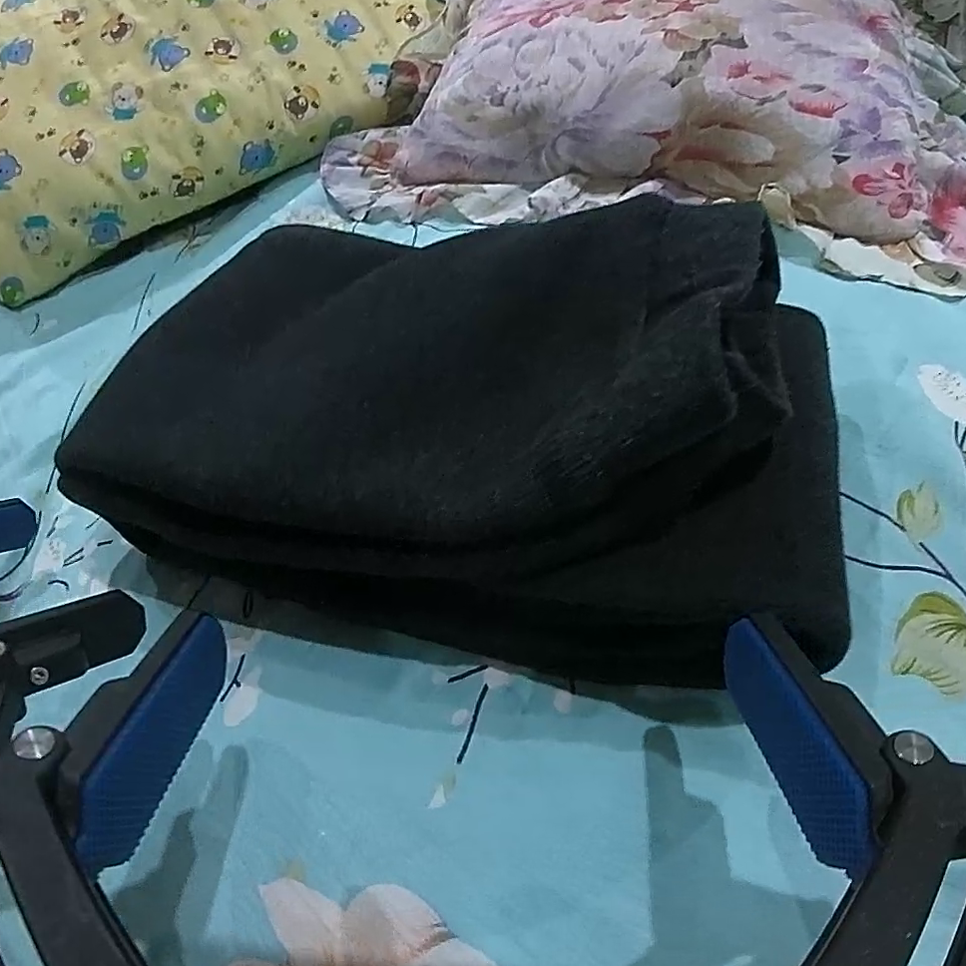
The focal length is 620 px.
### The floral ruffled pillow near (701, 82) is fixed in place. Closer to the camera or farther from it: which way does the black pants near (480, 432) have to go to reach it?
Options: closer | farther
farther

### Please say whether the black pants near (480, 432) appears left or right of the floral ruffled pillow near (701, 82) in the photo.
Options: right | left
left

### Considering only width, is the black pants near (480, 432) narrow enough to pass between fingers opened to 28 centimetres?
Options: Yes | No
Yes

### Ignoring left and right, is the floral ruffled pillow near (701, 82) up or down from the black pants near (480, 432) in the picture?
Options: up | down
up

